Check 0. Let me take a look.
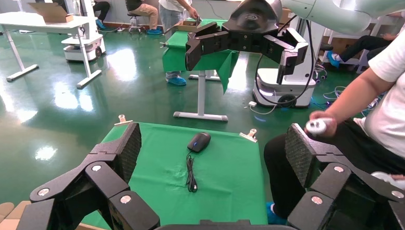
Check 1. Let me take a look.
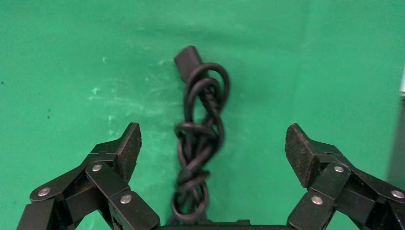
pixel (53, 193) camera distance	9.0 centimeters
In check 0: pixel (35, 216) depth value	7.7 centimeters
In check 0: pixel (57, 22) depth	225.9 centimeters
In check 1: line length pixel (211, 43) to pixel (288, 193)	17.5 centimeters
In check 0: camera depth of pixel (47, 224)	7.4 centimeters
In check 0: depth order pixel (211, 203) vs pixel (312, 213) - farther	pixel (211, 203)
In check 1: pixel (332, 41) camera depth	22.6 centimeters
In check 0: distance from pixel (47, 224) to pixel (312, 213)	9.0 centimeters
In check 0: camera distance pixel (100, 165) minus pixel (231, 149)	-73.3 centimeters
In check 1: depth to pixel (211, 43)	21.9 centimeters
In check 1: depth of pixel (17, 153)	21.7 centimeters
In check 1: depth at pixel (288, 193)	24.0 centimeters
